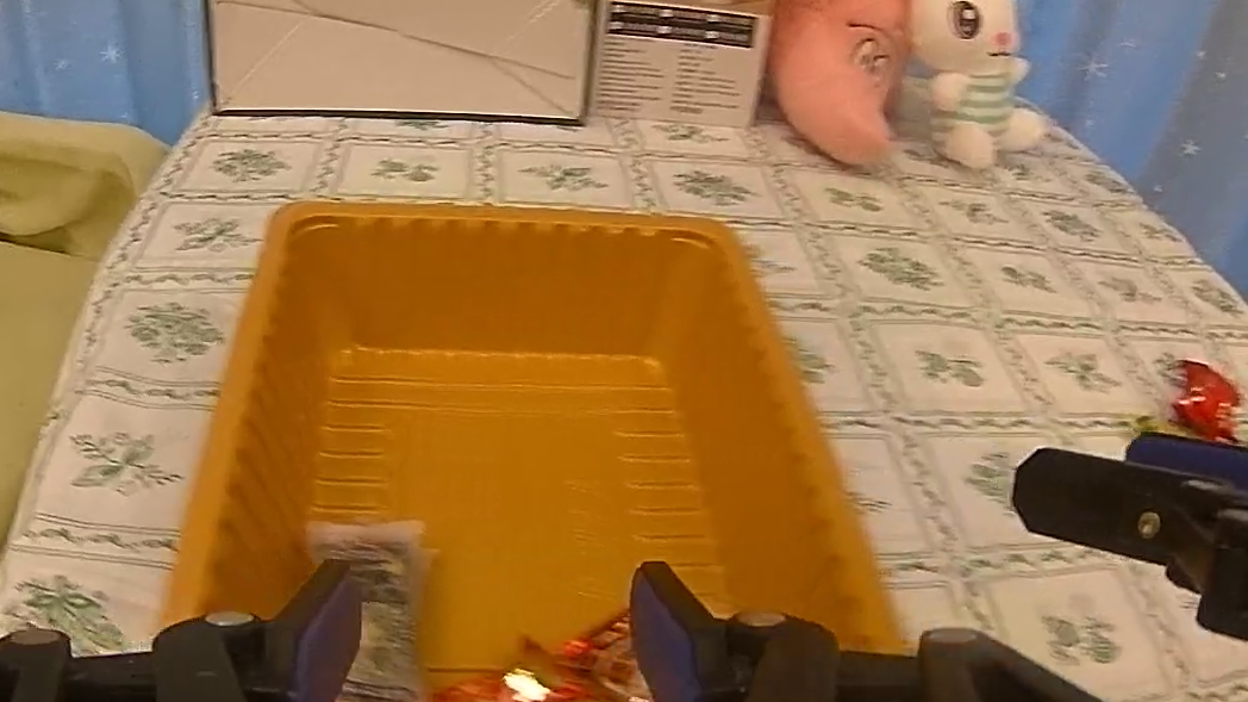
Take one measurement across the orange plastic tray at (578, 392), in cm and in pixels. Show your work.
Actual size ≈ 21.2 cm
Edge pixels: (208, 438), (833, 457)
Apparent size = sqrt((833 - 208)^2 + (457 - 438)^2) = 625 px
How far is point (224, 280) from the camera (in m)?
0.45
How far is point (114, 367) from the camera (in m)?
0.39
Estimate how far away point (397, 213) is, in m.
0.40
